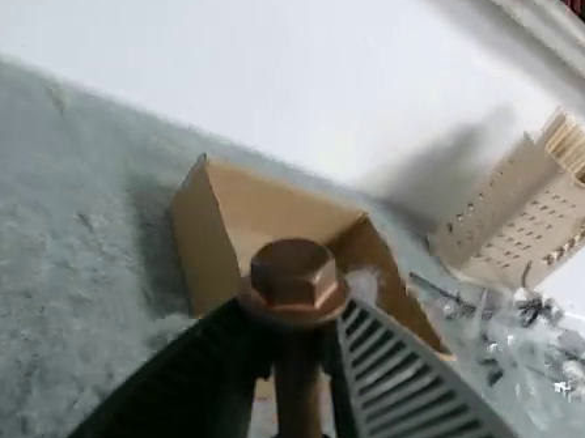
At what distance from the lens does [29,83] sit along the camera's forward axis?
0.420 m

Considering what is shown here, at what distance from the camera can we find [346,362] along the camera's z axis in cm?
10.5

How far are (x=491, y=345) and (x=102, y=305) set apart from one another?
346 millimetres

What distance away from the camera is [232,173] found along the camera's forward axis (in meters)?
0.391

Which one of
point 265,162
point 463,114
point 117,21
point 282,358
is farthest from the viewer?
point 463,114

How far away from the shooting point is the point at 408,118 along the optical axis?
59.6 centimetres

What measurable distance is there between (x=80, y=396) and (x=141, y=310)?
6.7 cm

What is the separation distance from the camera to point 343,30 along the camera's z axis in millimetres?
505

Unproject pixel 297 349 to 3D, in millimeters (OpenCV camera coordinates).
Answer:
(1, 26, 119)

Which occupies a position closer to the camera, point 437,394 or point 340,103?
point 437,394

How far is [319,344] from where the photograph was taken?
0.395ft

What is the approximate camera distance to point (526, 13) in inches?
21.73

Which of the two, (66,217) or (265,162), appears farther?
(265,162)

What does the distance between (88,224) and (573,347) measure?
19.65 inches

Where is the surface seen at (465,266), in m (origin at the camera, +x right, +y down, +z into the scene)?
(0.178, 0.049, 0.602)

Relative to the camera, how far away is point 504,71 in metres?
0.599

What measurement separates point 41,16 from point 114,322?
24.3 centimetres

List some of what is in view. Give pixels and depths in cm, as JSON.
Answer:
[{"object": "bolt", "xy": [292, 283], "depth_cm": 11.6}]
